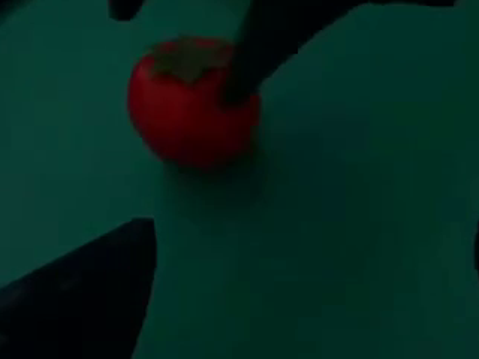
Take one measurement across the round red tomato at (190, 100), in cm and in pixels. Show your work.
True size ≈ 6.6 cm
Opposite edges: (161, 44), (223, 164)
Size in pixels = √((223 - 161)² + (164 - 44)²) = 135 px
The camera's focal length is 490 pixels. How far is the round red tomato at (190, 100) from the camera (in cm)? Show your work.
Depth = focal length · true size / size in pixels = 490 · 6.6 / 135 = 24.0 cm
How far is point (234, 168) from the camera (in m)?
0.267
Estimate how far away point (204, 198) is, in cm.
25.6
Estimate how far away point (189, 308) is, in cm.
21.9
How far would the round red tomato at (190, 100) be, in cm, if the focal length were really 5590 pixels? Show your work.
Depth = focal length · true size / size in pixels = 5590 · 6.6 / 135 = 273.3 cm
